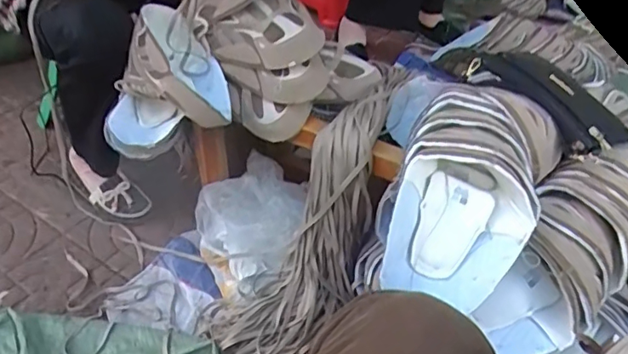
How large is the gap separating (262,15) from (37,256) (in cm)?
61.8

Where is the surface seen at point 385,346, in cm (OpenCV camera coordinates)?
(5.1, 12.0, 37.0)

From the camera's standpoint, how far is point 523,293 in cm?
75.6

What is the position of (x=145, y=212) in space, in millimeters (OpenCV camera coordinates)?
(-350, 73, 1089)

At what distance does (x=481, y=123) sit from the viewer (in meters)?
0.715

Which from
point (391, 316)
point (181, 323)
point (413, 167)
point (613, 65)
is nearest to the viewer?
point (391, 316)

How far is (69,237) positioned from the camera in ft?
3.308

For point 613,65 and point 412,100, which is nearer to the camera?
point 412,100

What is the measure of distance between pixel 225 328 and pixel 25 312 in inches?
13.76

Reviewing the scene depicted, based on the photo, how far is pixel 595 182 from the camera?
73.5 centimetres

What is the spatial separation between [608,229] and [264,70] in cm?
55.3

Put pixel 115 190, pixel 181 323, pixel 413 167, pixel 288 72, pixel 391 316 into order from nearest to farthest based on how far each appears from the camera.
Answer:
pixel 391 316
pixel 413 167
pixel 288 72
pixel 181 323
pixel 115 190

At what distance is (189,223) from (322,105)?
1.280 feet

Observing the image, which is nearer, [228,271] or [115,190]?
[228,271]

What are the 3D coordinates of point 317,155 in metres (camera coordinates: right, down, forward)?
(0.006, -0.033, 0.808)

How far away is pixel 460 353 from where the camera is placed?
0.371 m

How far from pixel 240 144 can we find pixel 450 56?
2.882ft

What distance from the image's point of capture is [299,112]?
2.751ft

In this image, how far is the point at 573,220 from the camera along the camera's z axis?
28.13 inches

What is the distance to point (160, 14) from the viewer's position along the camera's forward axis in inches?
38.20

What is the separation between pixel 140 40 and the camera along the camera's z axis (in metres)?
0.895

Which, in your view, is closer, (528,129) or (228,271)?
(528,129)

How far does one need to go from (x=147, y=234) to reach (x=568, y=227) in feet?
2.552
